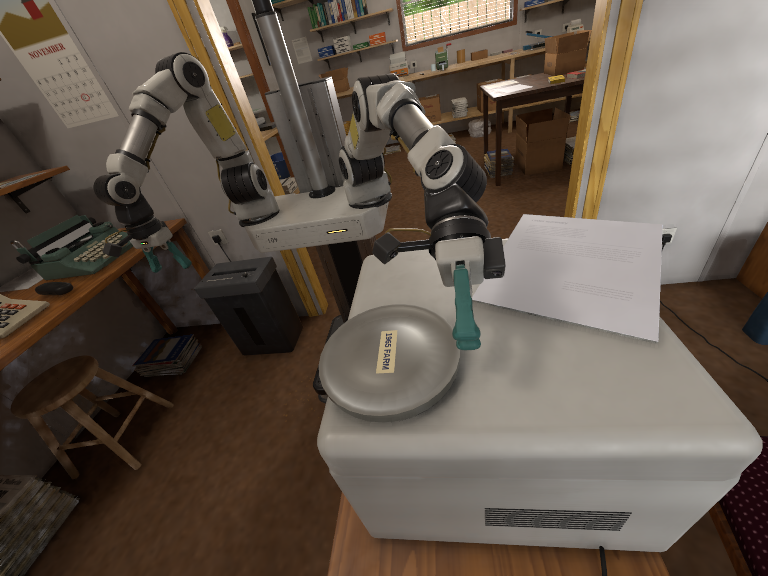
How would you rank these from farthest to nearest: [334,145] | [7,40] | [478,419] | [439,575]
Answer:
[7,40] > [334,145] > [439,575] > [478,419]

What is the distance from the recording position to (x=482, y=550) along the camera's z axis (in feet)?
1.570

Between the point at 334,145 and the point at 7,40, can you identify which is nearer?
the point at 334,145

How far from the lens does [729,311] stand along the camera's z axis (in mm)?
1484

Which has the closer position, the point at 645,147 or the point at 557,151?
the point at 645,147

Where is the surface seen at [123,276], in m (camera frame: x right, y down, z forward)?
(-1.544, -0.068, 1.913)

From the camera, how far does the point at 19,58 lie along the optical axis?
4.327ft

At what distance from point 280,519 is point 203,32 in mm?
1818

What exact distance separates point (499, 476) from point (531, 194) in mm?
2920

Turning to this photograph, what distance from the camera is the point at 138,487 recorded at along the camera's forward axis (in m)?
1.366

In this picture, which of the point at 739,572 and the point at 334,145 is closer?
the point at 739,572

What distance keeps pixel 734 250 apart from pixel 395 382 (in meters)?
2.057

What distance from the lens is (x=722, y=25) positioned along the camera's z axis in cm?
107.1

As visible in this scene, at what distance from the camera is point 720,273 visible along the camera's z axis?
162.6 cm

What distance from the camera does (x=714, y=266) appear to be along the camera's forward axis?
1.605 m

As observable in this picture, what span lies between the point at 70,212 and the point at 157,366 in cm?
93.9

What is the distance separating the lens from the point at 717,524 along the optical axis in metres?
0.610

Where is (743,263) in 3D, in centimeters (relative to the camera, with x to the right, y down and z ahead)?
(176.1, -12.0, 158.1)

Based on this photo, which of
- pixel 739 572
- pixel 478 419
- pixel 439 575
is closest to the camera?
pixel 478 419

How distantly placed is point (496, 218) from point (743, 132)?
1436 mm

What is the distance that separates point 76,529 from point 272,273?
1.278m

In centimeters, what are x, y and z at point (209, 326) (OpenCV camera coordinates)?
(-118.5, 26.1, 219.2)

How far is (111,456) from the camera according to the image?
1516mm
